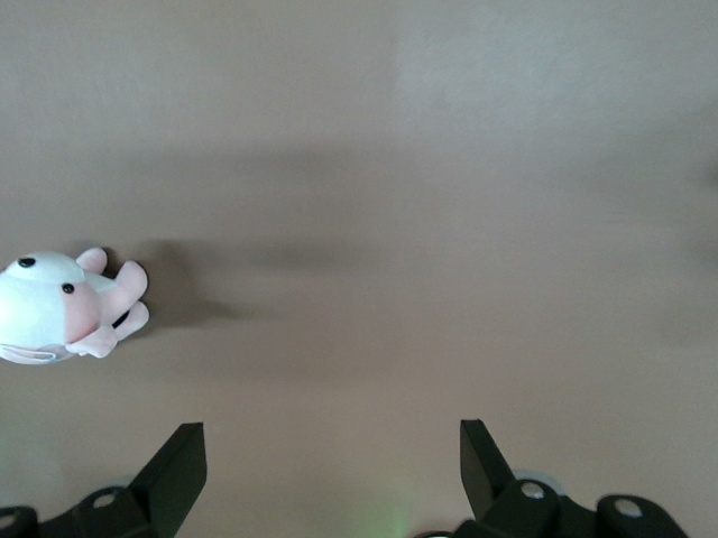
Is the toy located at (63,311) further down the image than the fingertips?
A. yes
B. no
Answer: B
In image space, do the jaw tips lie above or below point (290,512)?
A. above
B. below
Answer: A
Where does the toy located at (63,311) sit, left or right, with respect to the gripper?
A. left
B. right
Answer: A
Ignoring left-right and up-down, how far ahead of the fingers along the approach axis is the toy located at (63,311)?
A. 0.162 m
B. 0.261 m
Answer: B
